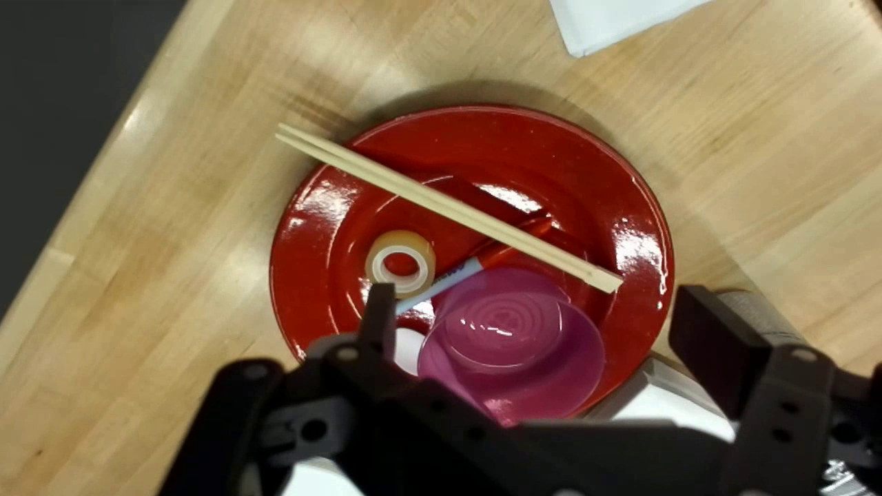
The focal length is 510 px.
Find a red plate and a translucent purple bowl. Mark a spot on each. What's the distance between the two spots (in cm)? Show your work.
Red plate: at (578, 155), depth ≈ 28.2 cm
Translucent purple bowl: at (509, 331), depth ≈ 36.3 cm
Difference in the image plane ≈ 11.5 cm
Depth difference = 36.3 − 28.2 = 8.1 cm
Distance = √(difference in the image plane² + depth difference²) = √(11.5² + 8.1²) = 14.1 cm
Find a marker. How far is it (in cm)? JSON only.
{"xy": [451, 277], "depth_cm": 33.6}
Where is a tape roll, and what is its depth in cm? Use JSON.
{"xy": [421, 252], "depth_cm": 32.4}
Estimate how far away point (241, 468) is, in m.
0.081
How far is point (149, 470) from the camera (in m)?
0.444
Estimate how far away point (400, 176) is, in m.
0.286
